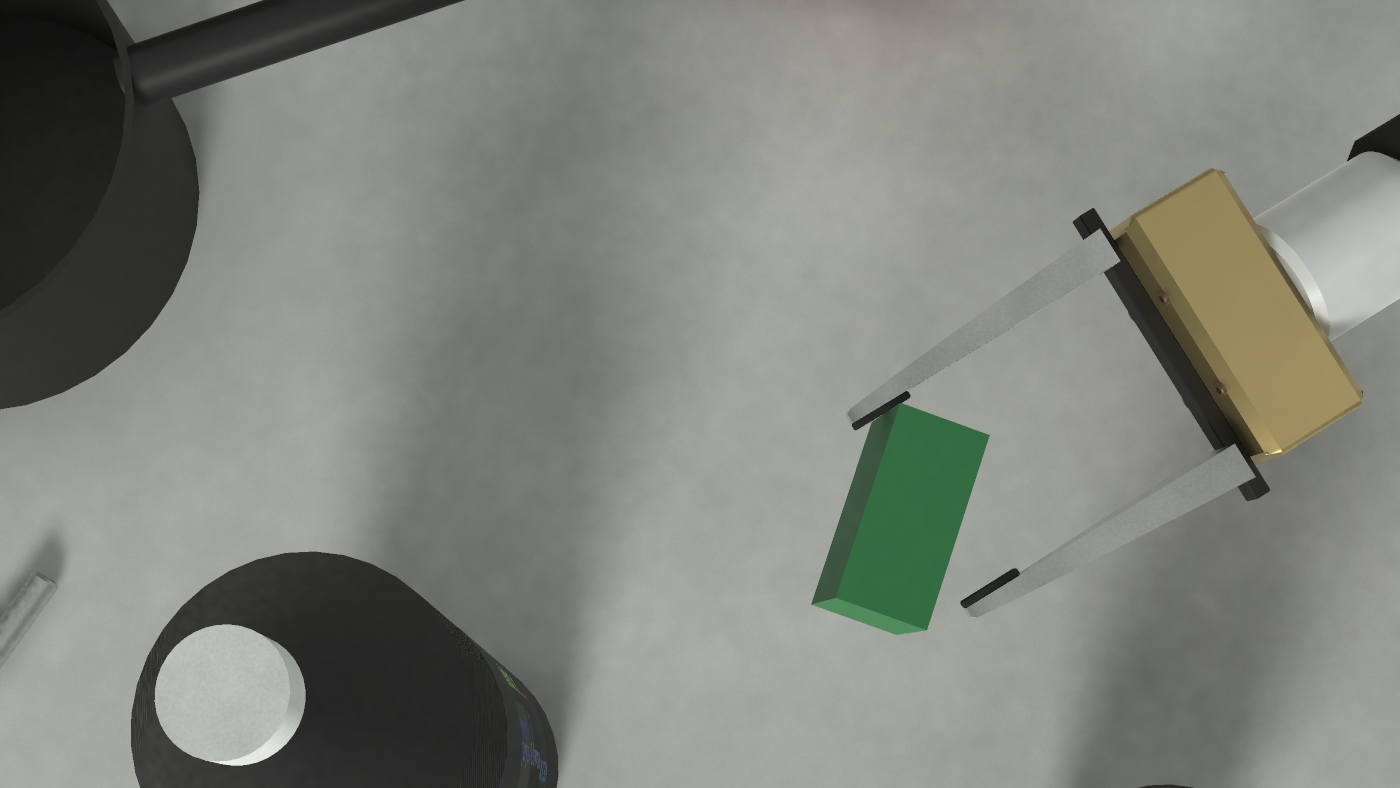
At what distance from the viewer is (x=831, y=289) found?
0.793 meters

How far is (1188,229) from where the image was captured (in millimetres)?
653

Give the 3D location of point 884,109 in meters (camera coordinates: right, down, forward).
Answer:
(0.073, -0.112, 0.810)

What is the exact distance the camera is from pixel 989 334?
0.653 metres

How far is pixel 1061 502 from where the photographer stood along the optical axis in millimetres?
771

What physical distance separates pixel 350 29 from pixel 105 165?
0.152 m

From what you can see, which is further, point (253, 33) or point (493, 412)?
point (493, 412)

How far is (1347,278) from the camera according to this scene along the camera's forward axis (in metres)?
0.654

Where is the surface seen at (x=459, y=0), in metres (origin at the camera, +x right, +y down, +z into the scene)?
(-0.084, -0.137, 0.714)

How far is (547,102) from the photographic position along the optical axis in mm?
815

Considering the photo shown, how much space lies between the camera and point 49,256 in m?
0.802

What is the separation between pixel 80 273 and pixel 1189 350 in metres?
0.378

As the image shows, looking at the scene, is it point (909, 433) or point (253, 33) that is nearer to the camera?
point (909, 433)

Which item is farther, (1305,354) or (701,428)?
(701,428)

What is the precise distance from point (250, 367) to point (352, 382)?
0.040 meters

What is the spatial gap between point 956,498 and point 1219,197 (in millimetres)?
132

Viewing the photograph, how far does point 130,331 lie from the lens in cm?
78.6
